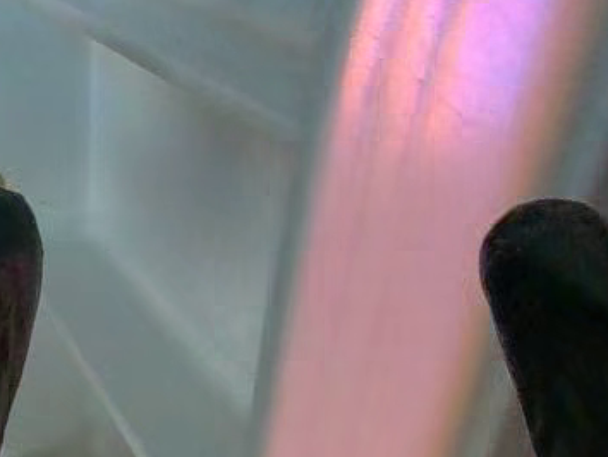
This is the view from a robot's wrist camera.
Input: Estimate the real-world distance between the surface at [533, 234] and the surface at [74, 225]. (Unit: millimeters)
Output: 444 mm
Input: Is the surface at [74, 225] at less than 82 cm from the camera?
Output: Yep
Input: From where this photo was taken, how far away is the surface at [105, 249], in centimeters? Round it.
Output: 49 cm
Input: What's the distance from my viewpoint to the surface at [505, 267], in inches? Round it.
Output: 4 in
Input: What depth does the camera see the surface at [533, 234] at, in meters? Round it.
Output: 0.09 m
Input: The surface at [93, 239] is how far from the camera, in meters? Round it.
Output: 0.50 m
